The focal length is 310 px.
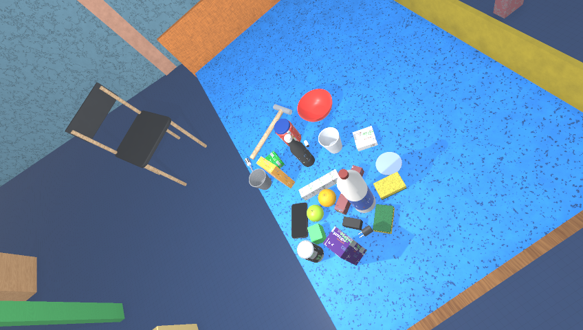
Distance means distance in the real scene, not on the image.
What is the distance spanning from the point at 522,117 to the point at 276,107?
1032mm

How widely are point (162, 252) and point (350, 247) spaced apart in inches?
77.77

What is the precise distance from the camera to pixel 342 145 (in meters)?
1.35

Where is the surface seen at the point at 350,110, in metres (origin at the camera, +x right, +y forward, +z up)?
(0.271, 1.411, 0.252)

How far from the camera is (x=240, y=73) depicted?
1.84m

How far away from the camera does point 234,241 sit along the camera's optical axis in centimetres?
222.0

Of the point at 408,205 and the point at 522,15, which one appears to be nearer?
the point at 408,205

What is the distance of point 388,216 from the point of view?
1123 millimetres

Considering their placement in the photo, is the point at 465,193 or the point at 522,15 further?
the point at 522,15

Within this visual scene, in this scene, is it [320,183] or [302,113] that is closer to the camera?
[320,183]

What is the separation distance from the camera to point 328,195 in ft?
3.99

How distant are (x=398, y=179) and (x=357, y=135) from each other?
10.44 inches

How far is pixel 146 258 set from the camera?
2514 mm

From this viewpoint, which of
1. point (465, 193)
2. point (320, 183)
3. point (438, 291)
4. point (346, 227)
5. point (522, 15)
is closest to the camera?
point (438, 291)

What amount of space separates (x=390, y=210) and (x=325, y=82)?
29.12 inches

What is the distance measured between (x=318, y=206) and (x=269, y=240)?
0.98m

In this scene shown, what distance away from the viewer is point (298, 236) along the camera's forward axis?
126.2 cm

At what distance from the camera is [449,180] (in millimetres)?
1113

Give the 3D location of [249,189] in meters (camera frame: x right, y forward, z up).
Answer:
(-0.325, 2.351, -0.188)

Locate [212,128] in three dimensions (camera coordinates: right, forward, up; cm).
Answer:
(-72.0, 279.8, 33.7)

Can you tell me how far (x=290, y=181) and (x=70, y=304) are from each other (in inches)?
74.28

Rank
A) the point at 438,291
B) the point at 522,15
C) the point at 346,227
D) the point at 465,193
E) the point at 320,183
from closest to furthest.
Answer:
the point at 438,291, the point at 465,193, the point at 346,227, the point at 320,183, the point at 522,15

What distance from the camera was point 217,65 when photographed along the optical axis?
1970 millimetres
